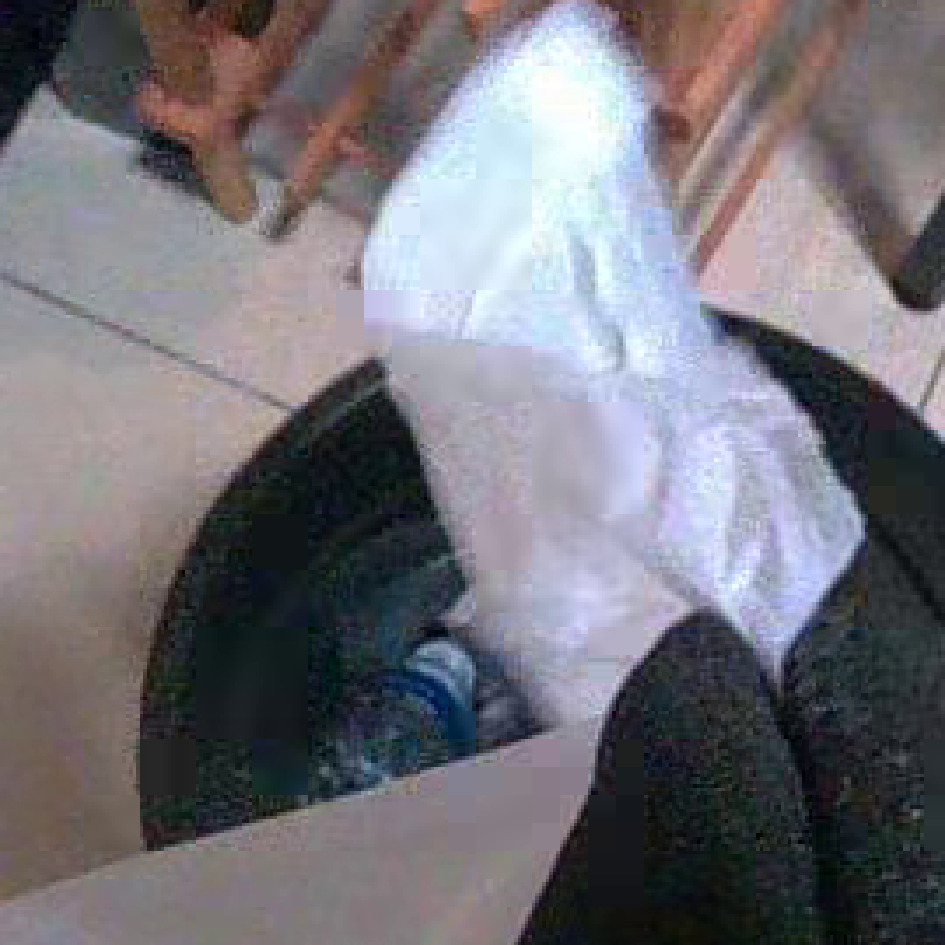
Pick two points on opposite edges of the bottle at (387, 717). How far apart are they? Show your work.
Physical span ≈ 6.3 cm
Opposite edges: (329, 737), (475, 688)
Apparent span = √((475 − 329)² + (737 − 688)²) = 154 px
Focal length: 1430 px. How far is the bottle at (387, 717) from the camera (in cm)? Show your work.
Depth = focal length × physical span / apparent span = 1430 × 6.3 / 154 = 58.5 cm
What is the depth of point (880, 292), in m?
0.690
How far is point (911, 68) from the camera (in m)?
0.719
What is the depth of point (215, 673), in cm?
40.6
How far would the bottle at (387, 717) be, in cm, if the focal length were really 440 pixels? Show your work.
Depth = focal length × physical span / apparent span = 440 × 6.3 / 154 = 18.0 cm
